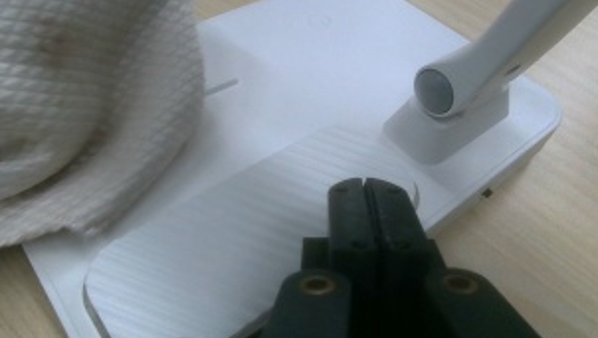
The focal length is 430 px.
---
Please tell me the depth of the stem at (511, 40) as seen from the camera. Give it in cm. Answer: It's about 9.4 centimeters away.
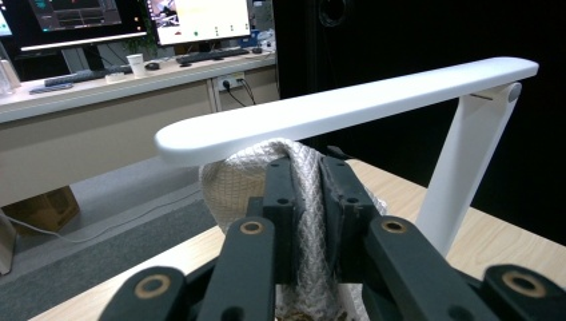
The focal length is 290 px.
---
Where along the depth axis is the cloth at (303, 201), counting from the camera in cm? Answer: 9.3 centimeters from the camera.
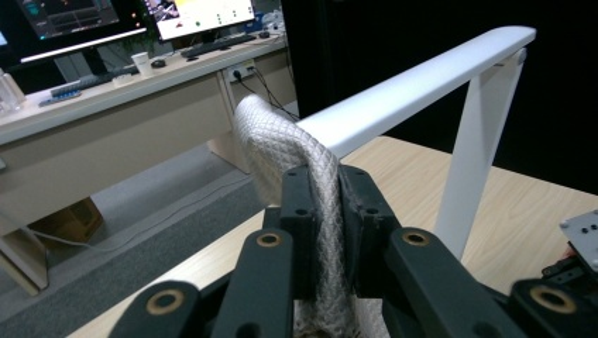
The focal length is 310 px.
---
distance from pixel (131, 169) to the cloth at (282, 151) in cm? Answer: My estimate is 163.2 centimeters.
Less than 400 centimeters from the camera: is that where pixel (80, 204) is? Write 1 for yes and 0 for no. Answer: 1
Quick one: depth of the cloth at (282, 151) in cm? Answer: The cloth at (282, 151) sits about 11.7 centimeters away.
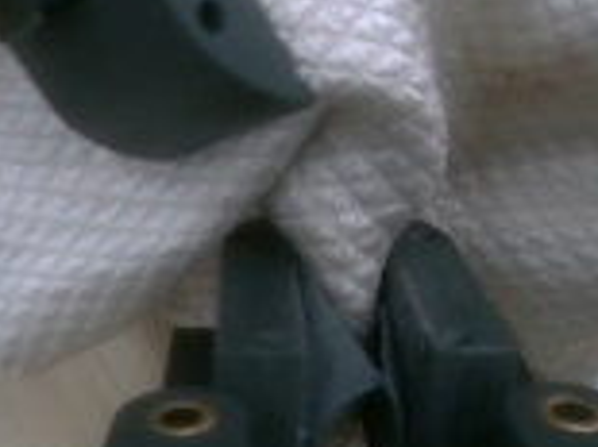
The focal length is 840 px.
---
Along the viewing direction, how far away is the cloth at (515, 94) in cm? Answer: The cloth at (515, 94) sits about 8.3 centimeters away.
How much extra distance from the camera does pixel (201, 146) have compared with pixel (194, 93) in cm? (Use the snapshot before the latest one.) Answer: I'd say 87.8 centimeters.
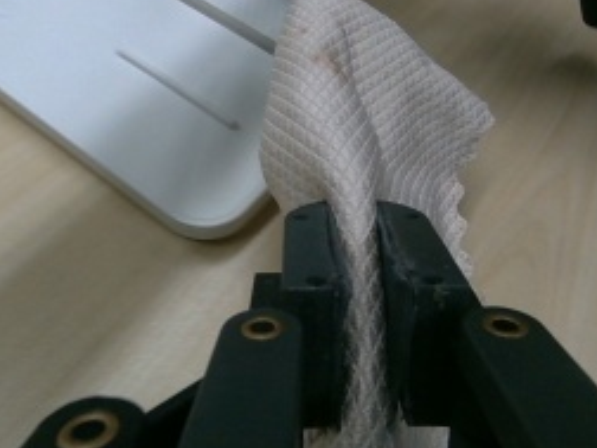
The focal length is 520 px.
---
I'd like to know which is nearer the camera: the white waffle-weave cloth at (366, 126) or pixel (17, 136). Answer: The white waffle-weave cloth at (366, 126), by the look of it.
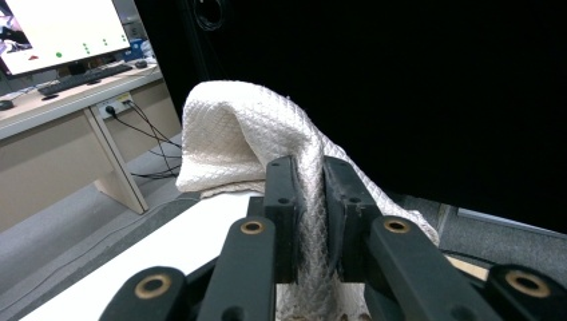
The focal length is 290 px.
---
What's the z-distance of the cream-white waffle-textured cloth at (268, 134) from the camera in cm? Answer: Close to 11.9 centimeters.
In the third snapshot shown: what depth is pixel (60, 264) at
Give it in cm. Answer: It's roughly 156.4 centimeters from the lens.
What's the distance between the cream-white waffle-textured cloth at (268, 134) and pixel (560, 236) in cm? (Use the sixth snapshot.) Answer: About 149.3 centimeters apart.
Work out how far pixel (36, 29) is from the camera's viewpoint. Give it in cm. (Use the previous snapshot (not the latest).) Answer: That's 18.7 centimeters.
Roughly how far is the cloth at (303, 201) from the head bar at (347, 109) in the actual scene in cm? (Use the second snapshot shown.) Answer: Around 7.1 centimeters, point to point.
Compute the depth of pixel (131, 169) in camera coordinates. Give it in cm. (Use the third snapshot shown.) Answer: About 152.2 centimeters.
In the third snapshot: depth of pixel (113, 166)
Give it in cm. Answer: That's 146.0 centimeters.
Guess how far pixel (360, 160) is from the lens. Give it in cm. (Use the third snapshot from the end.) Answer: 8.0 centimeters from the camera.
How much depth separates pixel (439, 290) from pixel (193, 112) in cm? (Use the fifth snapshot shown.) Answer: Depth difference is 9.9 centimeters.
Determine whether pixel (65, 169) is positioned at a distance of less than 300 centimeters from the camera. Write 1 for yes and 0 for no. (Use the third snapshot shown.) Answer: 1
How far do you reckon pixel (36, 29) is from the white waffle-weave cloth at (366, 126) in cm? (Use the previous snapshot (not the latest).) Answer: Looks like 13.9 centimeters.
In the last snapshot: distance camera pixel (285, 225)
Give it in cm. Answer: Depth: 7.8 centimeters.
